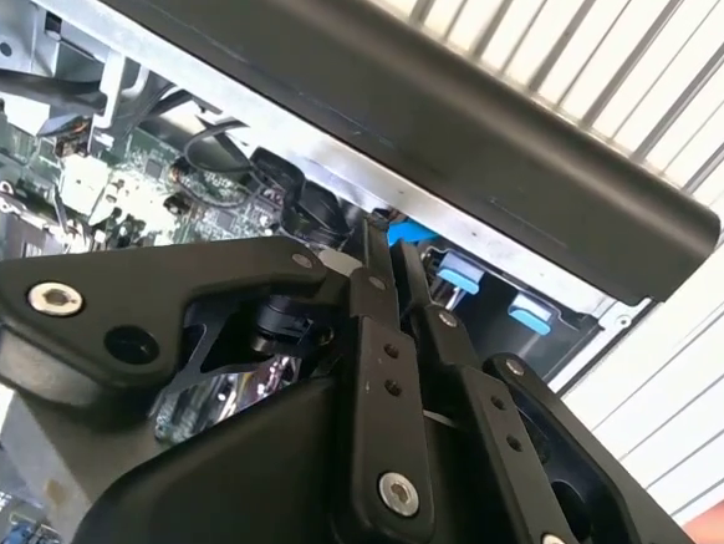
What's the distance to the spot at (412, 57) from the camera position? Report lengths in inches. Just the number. 5.7
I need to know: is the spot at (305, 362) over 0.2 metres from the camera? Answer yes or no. no
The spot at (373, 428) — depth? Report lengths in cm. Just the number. 7.3
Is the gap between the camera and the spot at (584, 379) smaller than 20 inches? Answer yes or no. yes
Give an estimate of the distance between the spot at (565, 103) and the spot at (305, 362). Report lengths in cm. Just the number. 25.0
